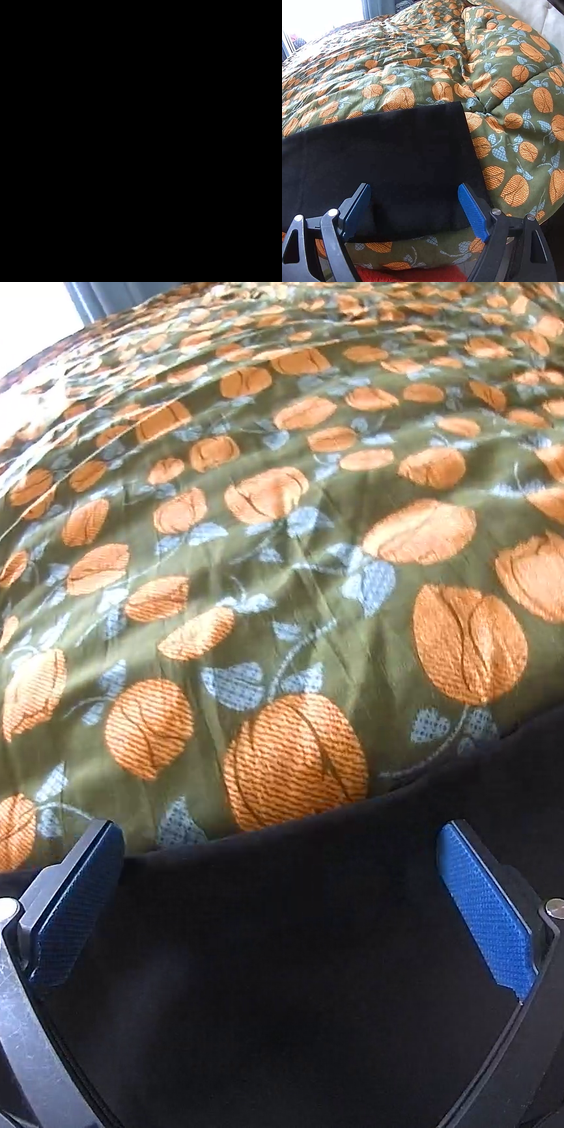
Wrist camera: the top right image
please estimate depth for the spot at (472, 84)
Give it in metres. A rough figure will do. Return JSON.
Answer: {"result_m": 0.21}
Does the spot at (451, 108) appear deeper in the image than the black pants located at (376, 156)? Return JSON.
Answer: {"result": true}
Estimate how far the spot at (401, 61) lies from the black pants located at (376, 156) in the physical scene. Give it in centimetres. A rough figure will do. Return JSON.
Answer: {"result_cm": 23}
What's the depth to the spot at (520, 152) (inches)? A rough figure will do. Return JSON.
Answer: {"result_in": 6}
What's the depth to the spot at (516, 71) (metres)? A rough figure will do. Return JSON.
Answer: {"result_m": 0.15}
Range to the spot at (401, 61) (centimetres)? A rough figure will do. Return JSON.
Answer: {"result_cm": 26}
